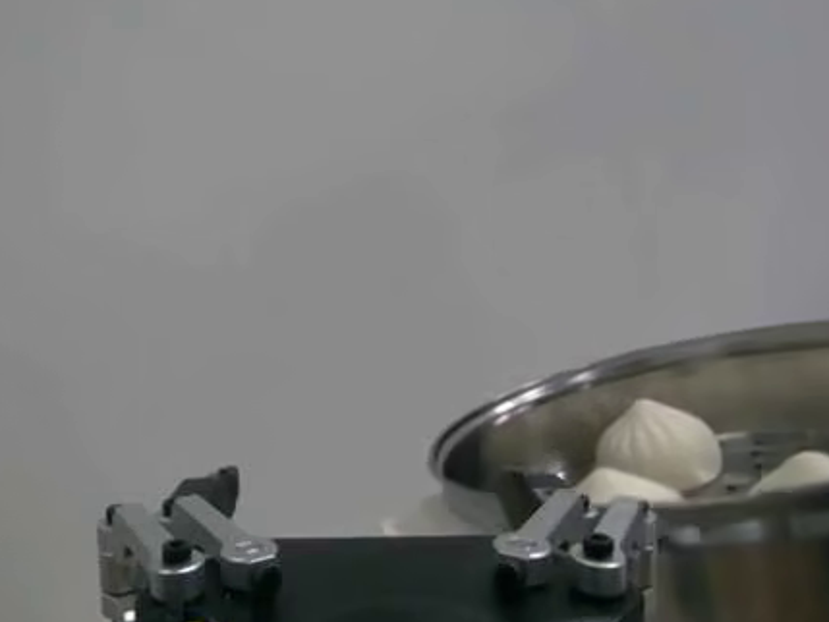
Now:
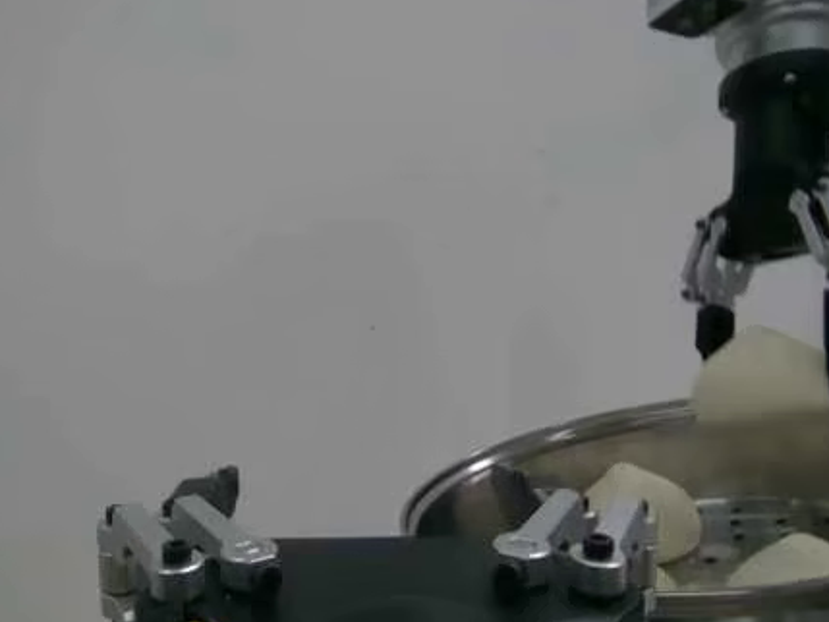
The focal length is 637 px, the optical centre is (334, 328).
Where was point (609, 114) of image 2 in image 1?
[629, 57]
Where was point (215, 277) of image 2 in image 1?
[241, 237]
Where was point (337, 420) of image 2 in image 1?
[365, 371]
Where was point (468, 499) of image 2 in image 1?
[495, 439]
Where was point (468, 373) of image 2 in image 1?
[492, 323]
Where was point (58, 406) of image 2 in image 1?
[98, 367]
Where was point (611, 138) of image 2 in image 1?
[632, 81]
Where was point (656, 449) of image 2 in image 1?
[677, 386]
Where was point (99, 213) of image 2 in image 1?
[127, 179]
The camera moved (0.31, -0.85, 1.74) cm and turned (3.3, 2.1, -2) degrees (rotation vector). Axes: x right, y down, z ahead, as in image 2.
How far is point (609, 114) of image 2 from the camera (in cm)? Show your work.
Match in image 1: (629, 57)
Lens distortion: small
Corrected for the turn = (629, 57) rotated by (-3.3, -2.1, 2) degrees = (603, 113)
Shift in x = 603 − 609 = -6 px, too small to triangulate
Depth by eye ≈ 67.0 cm
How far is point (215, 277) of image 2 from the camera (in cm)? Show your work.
Match in image 1: (241, 237)
Lens distortion: small
Corrected for the turn = (241, 237) rotated by (-3.3, -2.1, 2) degrees = (220, 270)
Shift in y = 270 − 277 = -7 px, too small to triangulate
Depth by eye ≈ 61.3 cm
